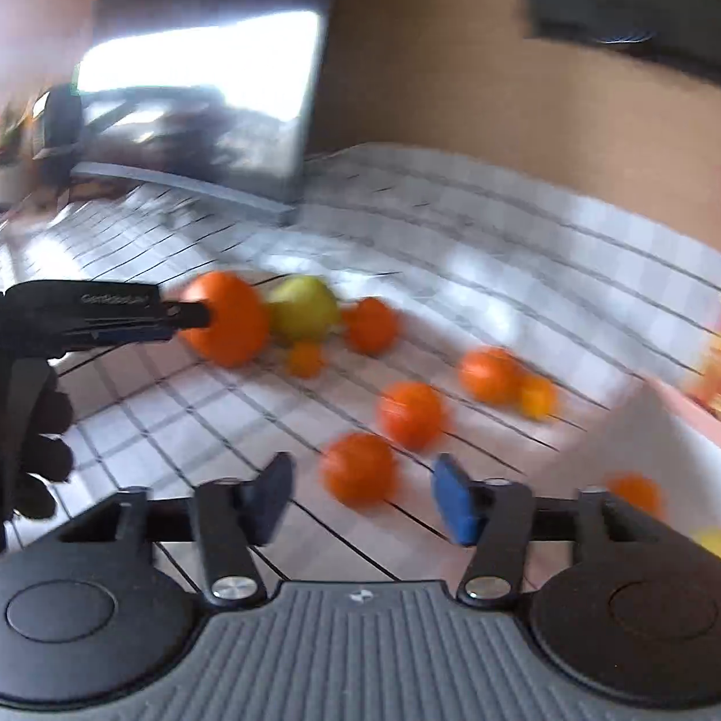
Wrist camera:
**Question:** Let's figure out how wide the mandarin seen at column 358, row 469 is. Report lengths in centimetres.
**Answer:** 4.3 cm.

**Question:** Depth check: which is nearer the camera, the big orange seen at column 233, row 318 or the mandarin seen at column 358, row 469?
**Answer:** The mandarin.

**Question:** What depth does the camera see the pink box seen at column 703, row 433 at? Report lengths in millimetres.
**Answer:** 229 mm.

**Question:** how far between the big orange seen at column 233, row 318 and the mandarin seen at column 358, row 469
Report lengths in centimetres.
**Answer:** 16.0 cm.

